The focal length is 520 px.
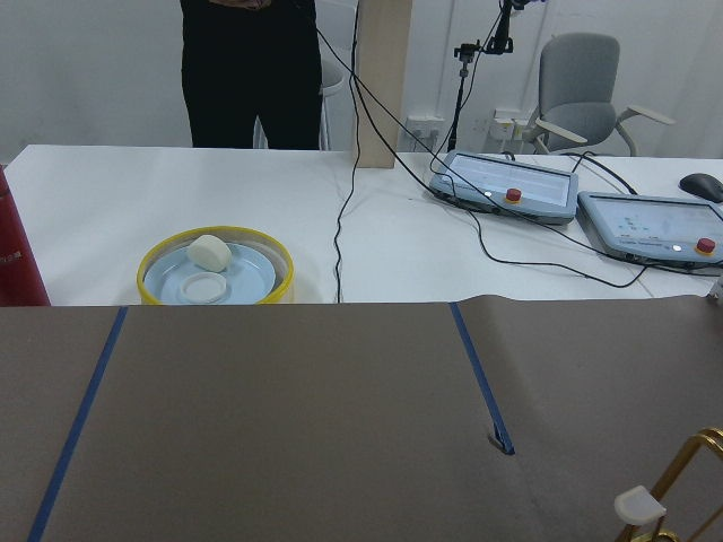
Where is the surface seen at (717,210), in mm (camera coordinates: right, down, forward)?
(754, -132, 1105)

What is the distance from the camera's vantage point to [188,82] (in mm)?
1471

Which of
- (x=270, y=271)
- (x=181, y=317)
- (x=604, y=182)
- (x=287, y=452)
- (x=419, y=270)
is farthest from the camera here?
(x=604, y=182)

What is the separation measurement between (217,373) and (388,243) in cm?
49.5

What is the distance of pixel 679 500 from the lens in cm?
46.3

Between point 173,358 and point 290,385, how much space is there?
0.130m

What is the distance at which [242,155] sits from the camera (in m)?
1.208

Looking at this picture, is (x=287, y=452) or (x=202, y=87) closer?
(x=287, y=452)

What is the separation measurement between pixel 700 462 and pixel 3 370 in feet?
2.261

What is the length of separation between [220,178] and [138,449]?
741 mm

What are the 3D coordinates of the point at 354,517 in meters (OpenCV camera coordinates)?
(-0.006, 0.202, 0.432)

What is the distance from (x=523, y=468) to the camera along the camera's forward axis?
48.0cm

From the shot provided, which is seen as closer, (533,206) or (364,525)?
(364,525)

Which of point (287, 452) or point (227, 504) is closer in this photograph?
point (227, 504)

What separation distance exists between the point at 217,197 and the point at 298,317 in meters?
0.521

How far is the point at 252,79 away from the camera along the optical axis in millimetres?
1442

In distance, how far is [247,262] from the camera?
81.6cm

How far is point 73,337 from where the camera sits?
569 mm

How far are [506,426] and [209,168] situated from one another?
0.871 metres

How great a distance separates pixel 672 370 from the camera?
1.954 feet

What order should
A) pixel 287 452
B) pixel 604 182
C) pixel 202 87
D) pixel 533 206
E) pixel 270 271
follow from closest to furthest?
1. pixel 287 452
2. pixel 270 271
3. pixel 533 206
4. pixel 604 182
5. pixel 202 87

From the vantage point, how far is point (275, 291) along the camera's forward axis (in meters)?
0.729

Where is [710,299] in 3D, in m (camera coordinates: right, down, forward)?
(0.473, 0.036, 0.710)
